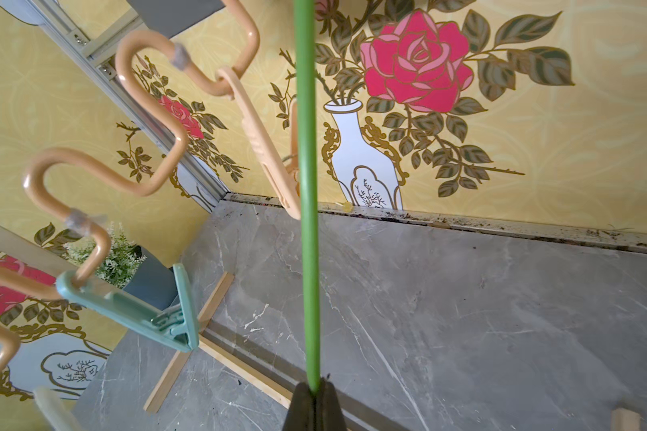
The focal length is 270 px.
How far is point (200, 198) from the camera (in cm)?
84.5
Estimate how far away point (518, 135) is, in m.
0.33
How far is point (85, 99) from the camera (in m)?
0.60
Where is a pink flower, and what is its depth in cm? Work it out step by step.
Pixel: (417, 74)
Endpoints: (363, 42), (472, 78)
Apparent span = √((472 − 363)² + (78 − 42)²) = 115 px
Real span ≈ 13.4 cm
Depth = focal length × real span / apparent span = 270 × 13.4 / 115 = 31.5 cm
